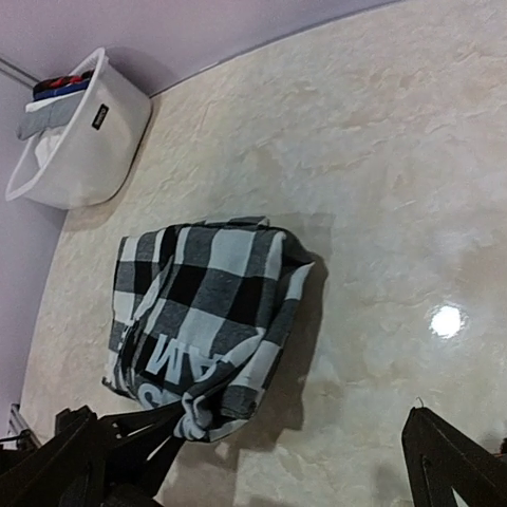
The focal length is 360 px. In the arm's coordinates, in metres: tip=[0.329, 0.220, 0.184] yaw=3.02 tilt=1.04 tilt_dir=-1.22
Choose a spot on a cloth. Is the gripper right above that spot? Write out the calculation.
Cloth: at (208, 290)
Spot straight below the gripper: (410, 410)
Gap right in the picture ≈ -0.138 m
Gap up in the picture ≈ 0.108 m
Picture right, in the arm's axes = (cos(yaw), sin(yaw)) = (cos(3.02), sin(3.02)) = (-0.993, 0.121)
Picture up, in the arm's axes = (-sin(yaw), cos(yaw)) = (-0.121, -0.993)
Move = gap right × picture right + gap up × picture up = -0.138 × (-0.993, 0.121) + 0.108 × (-0.121, -0.993) = (0.124, -0.124) m
Goal = tip + move = (0.329, 0.220) + (0.124, -0.124) = (0.453, 0.096) m
Distance to move = √(0.124² + (-0.124)²) = 0.175 m
Lined up (within 0.02 m)? 0.175 ≥ 0.02, so no
